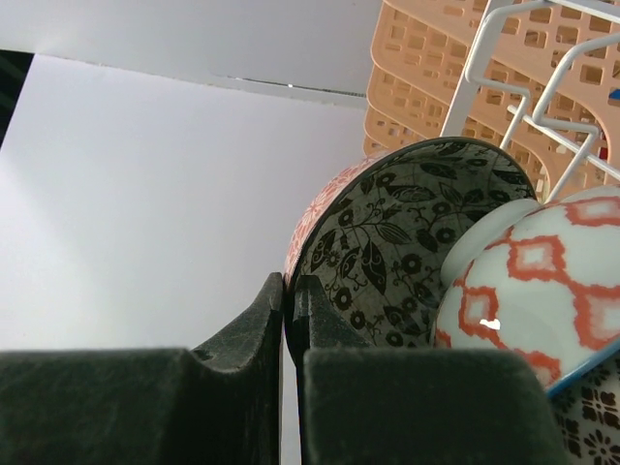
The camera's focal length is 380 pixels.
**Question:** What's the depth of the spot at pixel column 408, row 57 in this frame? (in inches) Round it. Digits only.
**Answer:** 14

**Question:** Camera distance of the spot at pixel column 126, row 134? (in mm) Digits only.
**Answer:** 662

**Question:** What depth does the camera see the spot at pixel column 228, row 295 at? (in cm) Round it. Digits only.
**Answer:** 59

